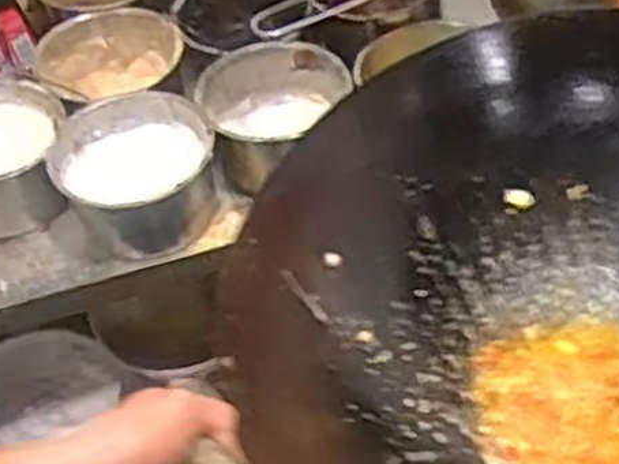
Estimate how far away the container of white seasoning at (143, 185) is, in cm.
97.8
